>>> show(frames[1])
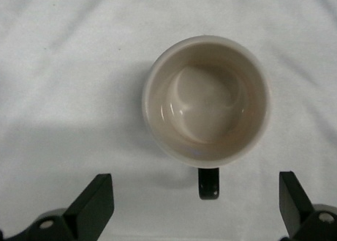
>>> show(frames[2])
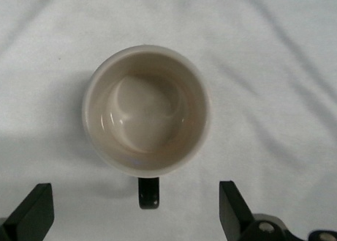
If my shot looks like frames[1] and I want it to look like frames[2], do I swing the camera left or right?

Right

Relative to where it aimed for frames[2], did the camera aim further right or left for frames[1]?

Left

